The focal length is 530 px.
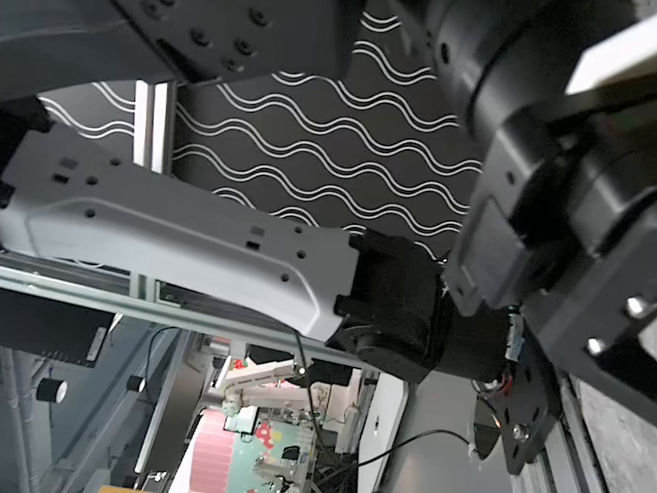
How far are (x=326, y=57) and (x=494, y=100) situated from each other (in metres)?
0.059

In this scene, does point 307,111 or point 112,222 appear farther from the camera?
point 307,111

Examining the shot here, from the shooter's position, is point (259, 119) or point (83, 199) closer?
point (83, 199)

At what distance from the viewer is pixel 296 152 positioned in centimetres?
69.3

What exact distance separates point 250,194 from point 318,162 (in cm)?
9.7

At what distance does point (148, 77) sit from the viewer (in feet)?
0.692

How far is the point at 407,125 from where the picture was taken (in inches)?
25.64

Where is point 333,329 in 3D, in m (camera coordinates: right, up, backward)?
(0.005, -0.054, -0.377)

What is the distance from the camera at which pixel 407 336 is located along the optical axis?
1.230 feet

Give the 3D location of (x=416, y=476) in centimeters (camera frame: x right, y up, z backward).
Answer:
(11.0, -27.1, -64.6)

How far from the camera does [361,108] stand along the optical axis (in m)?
0.655

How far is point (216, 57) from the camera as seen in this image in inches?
7.48

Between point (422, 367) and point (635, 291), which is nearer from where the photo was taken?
point (635, 291)

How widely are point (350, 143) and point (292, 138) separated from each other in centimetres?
6.9

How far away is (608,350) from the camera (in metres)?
0.124

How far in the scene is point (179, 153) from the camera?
72.1cm

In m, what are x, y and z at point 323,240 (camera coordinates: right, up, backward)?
(0.000, 0.003, -0.395)

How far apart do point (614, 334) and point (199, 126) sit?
0.638 m

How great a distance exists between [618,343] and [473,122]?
71 millimetres

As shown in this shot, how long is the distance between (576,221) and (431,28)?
0.082 m

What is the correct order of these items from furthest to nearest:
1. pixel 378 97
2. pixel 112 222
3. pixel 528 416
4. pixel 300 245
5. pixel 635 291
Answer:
pixel 378 97, pixel 300 245, pixel 112 222, pixel 528 416, pixel 635 291

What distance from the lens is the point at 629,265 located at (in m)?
0.102

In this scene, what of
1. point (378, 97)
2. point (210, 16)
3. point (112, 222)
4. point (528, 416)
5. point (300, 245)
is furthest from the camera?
point (378, 97)
